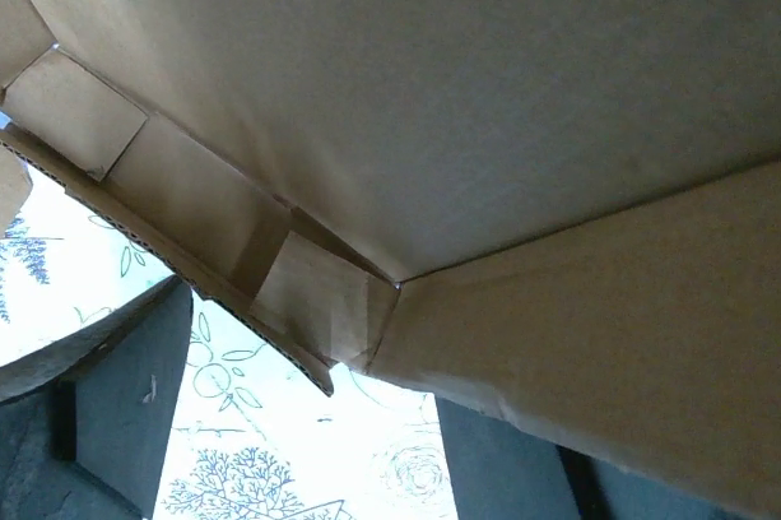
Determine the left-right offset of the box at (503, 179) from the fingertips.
0.03 metres right
